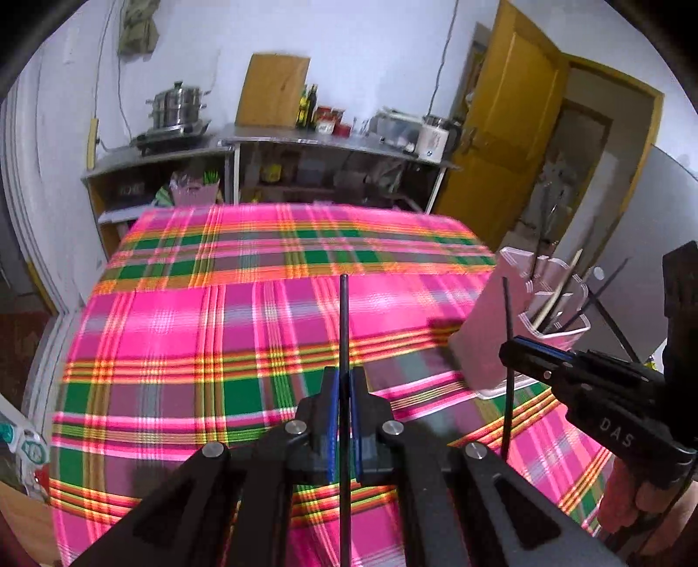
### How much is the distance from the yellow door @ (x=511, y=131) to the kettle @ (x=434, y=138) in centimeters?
Around 66.6 cm.

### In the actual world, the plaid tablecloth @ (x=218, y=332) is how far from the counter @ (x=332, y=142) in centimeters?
Around 106.6 cm, point to point.

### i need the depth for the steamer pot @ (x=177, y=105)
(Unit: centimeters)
72.8 cm, roughly.

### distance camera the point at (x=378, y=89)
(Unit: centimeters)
I'd say 118.0 cm.

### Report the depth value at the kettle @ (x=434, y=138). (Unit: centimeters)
The camera is 106.5 cm from the kettle @ (x=434, y=138).

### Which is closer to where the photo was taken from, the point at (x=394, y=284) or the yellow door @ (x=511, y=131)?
The point at (x=394, y=284), it seems.

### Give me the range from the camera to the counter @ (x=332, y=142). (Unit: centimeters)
The counter @ (x=332, y=142) sits about 102.4 cm away.

